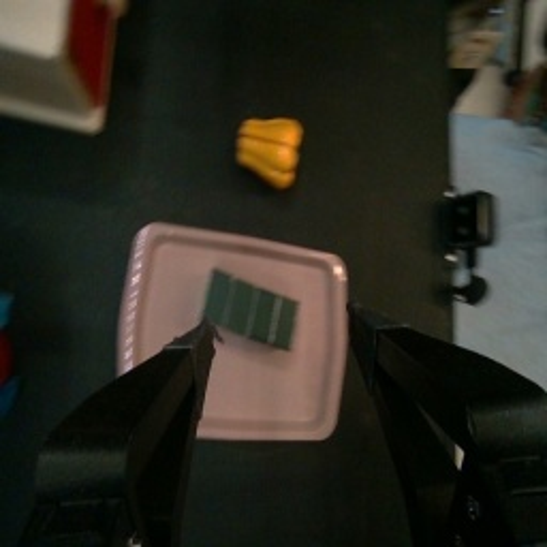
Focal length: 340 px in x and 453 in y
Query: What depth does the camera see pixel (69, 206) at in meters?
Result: Roughly 0.32 metres
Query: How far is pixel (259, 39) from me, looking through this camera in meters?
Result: Roughly 0.36 metres
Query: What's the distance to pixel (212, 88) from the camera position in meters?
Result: Roughly 0.35 metres
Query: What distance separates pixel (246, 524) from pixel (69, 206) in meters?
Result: Roughly 0.29 metres
